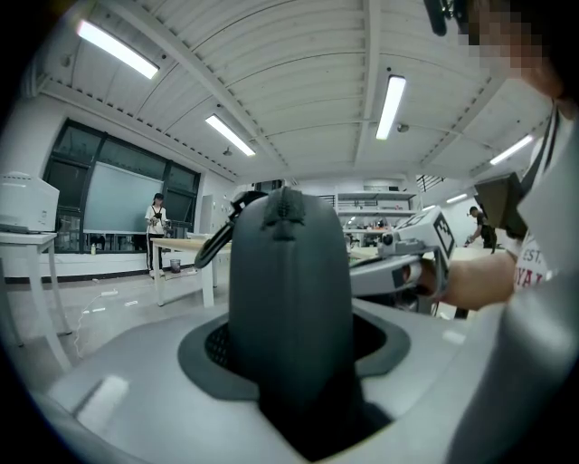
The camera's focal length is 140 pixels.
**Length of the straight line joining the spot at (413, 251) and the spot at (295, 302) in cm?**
15.1

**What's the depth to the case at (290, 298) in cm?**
5.3

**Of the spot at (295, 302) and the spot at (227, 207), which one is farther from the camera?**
spot at (227, 207)

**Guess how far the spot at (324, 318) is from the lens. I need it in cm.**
5.4

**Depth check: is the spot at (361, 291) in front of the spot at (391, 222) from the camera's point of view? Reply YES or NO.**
YES.

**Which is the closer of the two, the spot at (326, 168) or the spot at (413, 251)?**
spot at (413, 251)

